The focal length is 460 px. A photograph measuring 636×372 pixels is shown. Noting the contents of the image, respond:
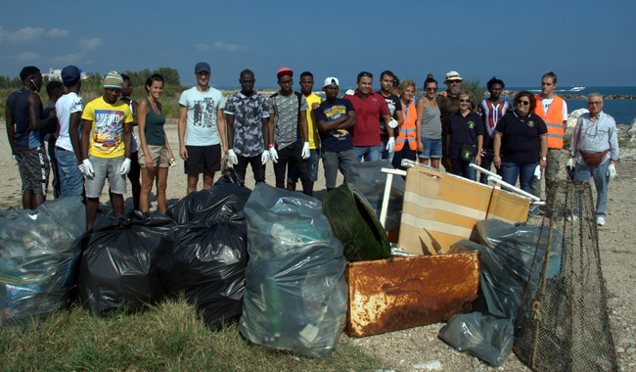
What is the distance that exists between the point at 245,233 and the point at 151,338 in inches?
34.3

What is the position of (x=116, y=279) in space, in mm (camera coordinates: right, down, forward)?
(-1306, 607, 3016)

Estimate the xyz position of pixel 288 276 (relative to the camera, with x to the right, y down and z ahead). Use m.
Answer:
(-0.17, 0.53, 2.72)

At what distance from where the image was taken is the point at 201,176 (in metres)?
8.66

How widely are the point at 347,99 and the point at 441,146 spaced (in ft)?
5.25

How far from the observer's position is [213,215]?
391 cm

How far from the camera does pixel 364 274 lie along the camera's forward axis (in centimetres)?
302

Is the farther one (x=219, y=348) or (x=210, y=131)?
(x=210, y=131)

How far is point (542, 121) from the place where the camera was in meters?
5.42

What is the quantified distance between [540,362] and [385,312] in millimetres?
964

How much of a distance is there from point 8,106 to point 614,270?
248 inches

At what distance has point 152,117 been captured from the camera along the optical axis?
5.09m

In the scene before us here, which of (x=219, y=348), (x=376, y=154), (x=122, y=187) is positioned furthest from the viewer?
(x=376, y=154)

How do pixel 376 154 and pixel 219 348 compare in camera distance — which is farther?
pixel 376 154

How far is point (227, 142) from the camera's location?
537cm

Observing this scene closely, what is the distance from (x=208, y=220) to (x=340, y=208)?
990mm

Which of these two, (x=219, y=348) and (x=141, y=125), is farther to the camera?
(x=141, y=125)

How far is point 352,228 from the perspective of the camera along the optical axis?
3.07m

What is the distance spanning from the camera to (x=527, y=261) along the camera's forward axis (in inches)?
117

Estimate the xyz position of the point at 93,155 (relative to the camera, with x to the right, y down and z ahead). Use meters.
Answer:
(-2.18, -0.30, 4.50)

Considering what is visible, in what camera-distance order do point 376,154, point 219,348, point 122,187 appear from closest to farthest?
point 219,348 → point 122,187 → point 376,154

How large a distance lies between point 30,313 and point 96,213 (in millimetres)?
1900

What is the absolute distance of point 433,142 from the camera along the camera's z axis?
6211 mm
